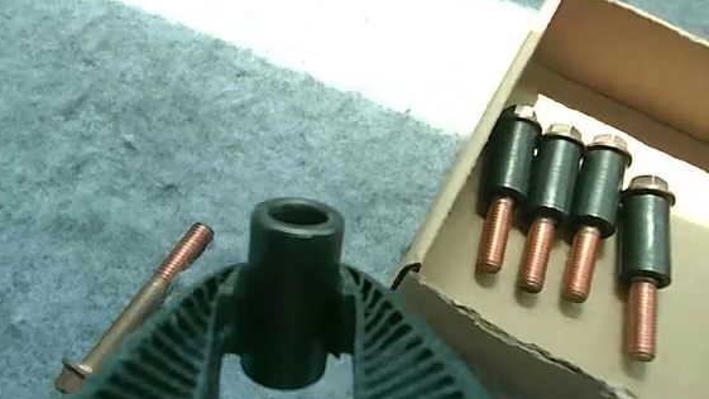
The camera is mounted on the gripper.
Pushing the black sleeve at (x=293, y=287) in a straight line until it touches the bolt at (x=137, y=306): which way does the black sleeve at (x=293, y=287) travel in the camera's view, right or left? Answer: Left
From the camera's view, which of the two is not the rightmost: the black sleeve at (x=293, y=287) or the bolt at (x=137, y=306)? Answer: The bolt
